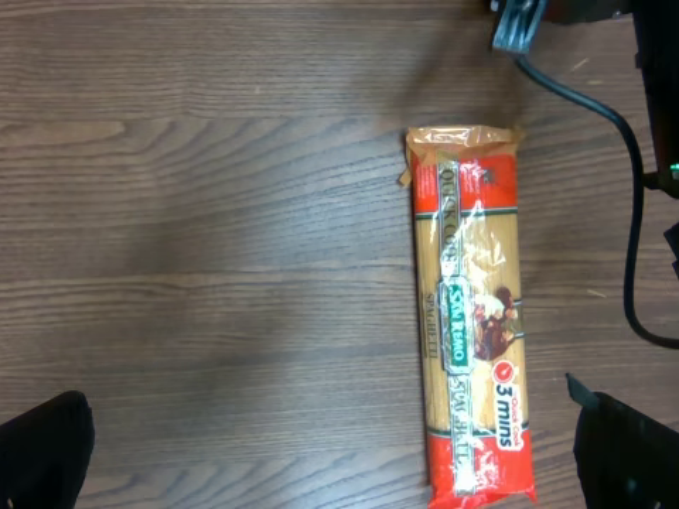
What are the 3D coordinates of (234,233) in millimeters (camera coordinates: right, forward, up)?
(-86, 375, 17)

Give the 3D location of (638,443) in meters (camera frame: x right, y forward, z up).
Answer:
(0.048, 0.074, -0.030)

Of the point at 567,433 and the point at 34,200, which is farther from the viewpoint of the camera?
the point at 34,200

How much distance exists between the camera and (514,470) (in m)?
0.380

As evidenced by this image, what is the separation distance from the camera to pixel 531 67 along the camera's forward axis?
39.1cm

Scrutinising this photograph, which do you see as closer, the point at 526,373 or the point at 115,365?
the point at 115,365

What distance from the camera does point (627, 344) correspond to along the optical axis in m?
0.430

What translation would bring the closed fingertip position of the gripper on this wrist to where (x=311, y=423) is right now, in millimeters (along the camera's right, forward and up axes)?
(-20, 294, -110)

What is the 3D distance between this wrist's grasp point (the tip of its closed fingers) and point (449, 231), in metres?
0.295

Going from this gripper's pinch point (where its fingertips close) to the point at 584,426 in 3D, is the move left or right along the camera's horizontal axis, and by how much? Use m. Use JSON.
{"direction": "right", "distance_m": 0.050}

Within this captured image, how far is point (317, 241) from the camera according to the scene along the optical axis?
385 millimetres

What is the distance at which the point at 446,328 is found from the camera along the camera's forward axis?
374mm

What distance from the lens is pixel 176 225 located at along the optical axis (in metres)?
0.369

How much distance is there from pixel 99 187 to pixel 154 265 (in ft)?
0.246

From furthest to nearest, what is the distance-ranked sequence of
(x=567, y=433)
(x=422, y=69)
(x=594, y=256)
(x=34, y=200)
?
(x=594, y=256) → (x=422, y=69) → (x=34, y=200) → (x=567, y=433)

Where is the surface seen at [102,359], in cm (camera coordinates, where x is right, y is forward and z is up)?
(-19.1, 36.4, -8.5)

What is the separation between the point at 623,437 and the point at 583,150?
15.82 inches

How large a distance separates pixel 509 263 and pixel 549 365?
0.113 meters

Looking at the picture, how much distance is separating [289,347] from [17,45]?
320 mm

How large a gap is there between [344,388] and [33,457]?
13.20 inches

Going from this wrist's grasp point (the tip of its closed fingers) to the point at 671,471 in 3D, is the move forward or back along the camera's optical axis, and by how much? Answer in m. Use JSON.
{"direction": "back", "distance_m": 0.028}

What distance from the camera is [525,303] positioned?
41.5 centimetres

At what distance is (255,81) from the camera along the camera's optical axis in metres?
0.375

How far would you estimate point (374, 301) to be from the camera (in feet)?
1.292

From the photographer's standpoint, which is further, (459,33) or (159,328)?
(459,33)

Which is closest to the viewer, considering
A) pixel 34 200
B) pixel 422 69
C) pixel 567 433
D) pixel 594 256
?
pixel 567 433

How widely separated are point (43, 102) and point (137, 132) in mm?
75
